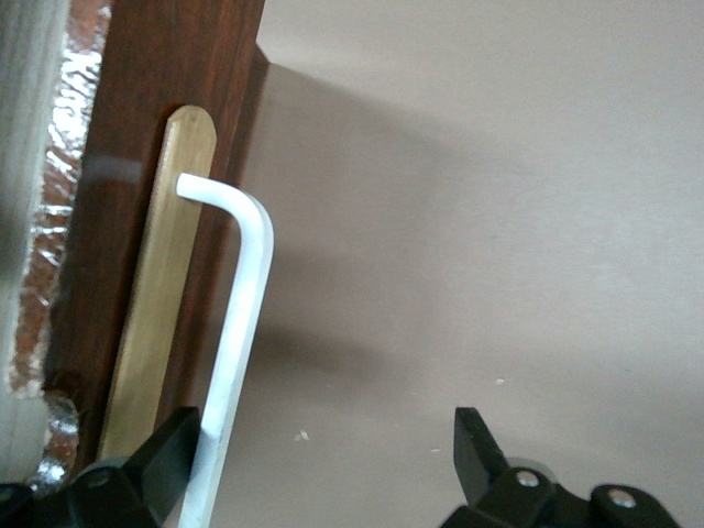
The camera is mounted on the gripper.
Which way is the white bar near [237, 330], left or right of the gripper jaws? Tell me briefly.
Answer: Relative to my fingers, the white bar near [237, 330] is on my left.
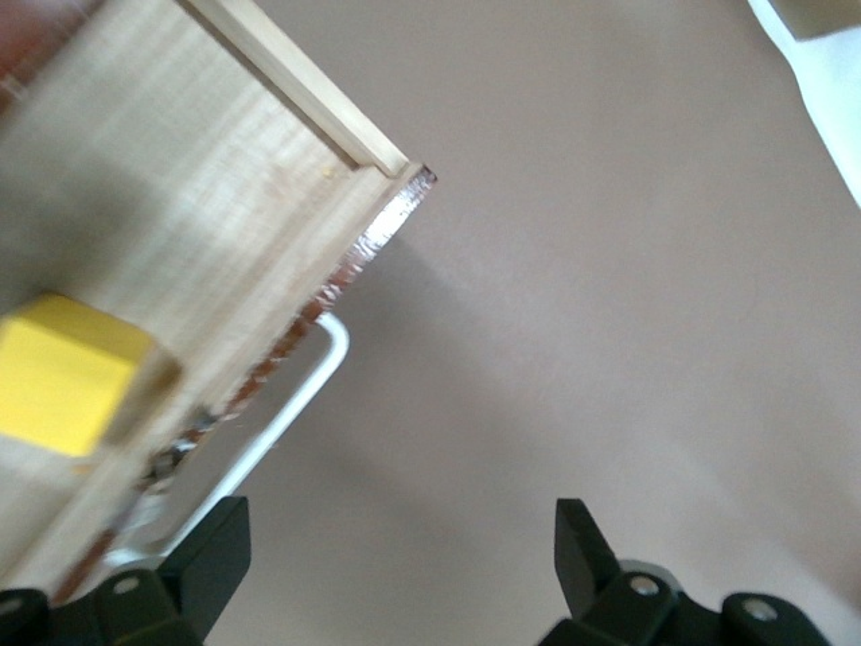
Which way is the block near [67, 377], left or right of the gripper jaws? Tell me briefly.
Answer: Relative to my fingers, the block near [67, 377] is on my left.
